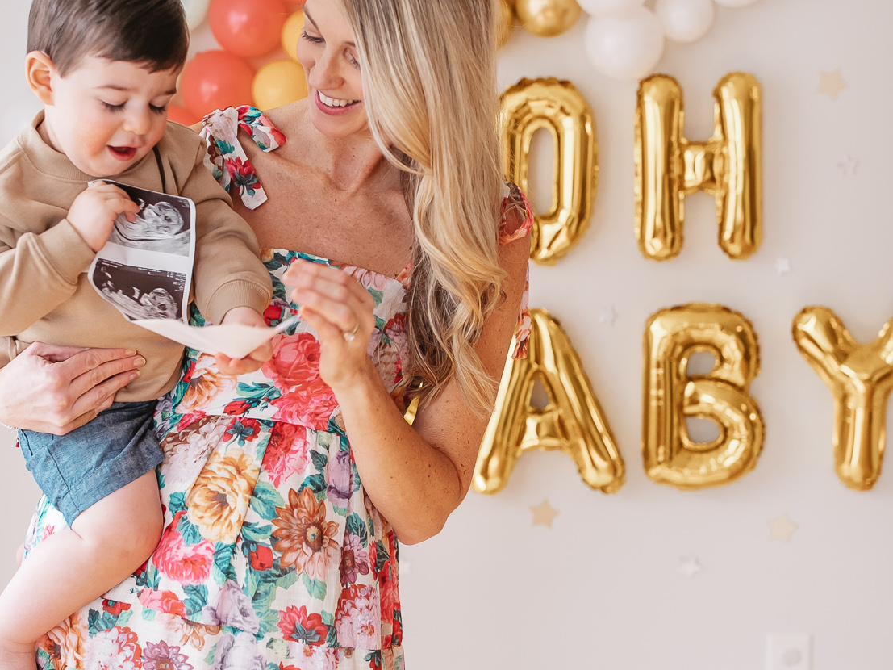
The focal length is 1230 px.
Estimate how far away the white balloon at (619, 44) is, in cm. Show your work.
Edges: (584, 44), (663, 44)
Physical size ≈ 15.2 cm
Size in pixels = 663 - 584 = 79 px
Distance from the camera = focal length * physical size / size in pixels = 1230 * 15.2 / 79 = 236.7 cm
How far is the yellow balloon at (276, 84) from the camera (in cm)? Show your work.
Edges: (251, 85), (307, 85)
Physical size ≈ 10.7 cm
Size in pixels = 307 - 251 = 56 px
Distance from the camera = focal length * physical size / size in pixels = 1230 * 10.7 / 56 = 235.0 cm
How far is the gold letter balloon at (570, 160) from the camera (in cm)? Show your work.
Edges: (527, 78), (549, 264)
Physical size ≈ 37.3 cm
Size in pixels = sqrt((549 - 527)^2 + (264 - 78)^2) = 187 px
Distance from the camera = focal length * physical size / size in pixels = 1230 * 37.3 / 187 = 245.3 cm
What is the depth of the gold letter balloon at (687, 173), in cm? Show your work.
Edges: (734, 72), (734, 257)
Physical size ≈ 36.7 cm
Size in pixels = 257 - 72 = 185 px
Distance from the camera = focal length * physical size / size in pixels = 1230 * 36.7 / 185 = 244.0 cm
